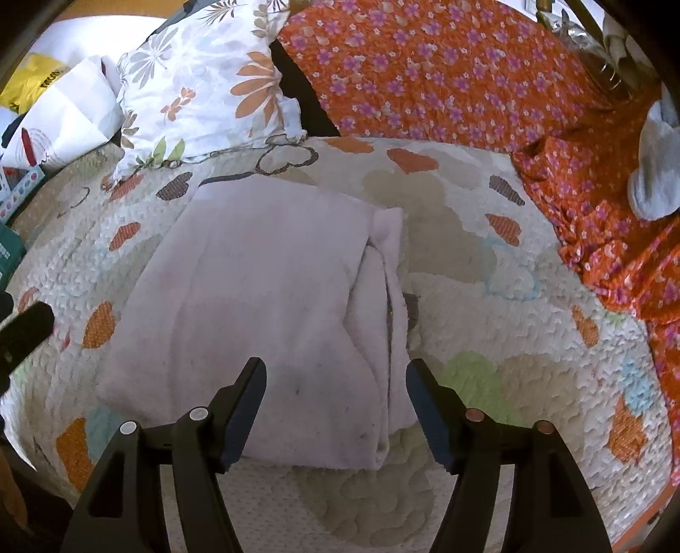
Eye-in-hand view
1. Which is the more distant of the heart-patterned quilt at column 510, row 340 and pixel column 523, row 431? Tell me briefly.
The heart-patterned quilt at column 510, row 340 is further away.
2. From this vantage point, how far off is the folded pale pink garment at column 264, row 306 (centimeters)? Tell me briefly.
The camera is 17.2 centimetres from the folded pale pink garment at column 264, row 306.
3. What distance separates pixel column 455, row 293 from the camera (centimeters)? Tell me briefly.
It's about 23.0 centimetres away.
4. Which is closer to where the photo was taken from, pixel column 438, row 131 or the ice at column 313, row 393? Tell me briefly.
The camera can't see the ice from here.
